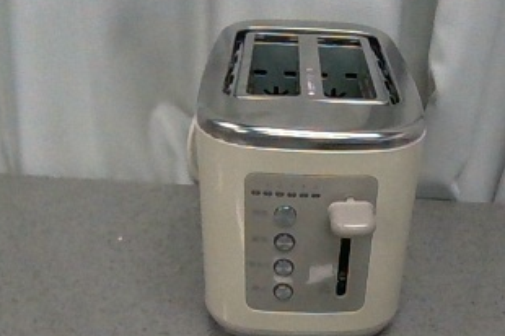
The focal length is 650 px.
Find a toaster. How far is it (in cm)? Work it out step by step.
Position in the image: (308, 129)
Edge pixels: (194, 176), (416, 187)
Size in the image = √((416 − 194)² + (187 − 176)²) = 222 px
Physical size ≈ 14.7 cm
Depth = focal length × physical size / size in the image = 650 × 14.7 / 222 = 43.0 cm
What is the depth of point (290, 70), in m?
0.543
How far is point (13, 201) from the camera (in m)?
0.661
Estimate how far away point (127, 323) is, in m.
0.511
